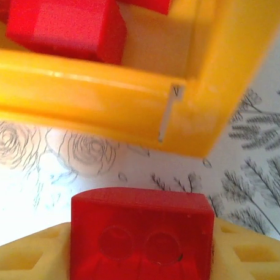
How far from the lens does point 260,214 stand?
10.3 centimetres

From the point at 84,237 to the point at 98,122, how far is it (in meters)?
0.04

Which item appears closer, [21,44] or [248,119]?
[21,44]

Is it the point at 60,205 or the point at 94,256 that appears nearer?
the point at 94,256

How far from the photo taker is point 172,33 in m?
0.10

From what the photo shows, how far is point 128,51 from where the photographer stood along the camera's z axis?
0.10 meters

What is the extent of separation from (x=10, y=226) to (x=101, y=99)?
9.3cm

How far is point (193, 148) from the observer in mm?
71

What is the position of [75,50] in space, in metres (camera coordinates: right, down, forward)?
(-0.020, -0.028, 0.073)

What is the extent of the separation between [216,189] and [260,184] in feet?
0.06

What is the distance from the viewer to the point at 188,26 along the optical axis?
0.10m

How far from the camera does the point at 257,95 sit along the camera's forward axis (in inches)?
3.91

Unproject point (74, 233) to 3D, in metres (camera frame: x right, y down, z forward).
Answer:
(-0.022, 0.032, 0.080)

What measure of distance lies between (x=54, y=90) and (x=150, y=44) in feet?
0.17

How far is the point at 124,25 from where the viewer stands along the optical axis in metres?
0.09

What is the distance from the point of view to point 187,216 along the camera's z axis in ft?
0.25

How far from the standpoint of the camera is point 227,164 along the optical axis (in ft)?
0.34

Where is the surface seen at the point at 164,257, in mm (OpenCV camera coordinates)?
(8, 38, 76)

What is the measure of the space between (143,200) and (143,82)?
0.138ft
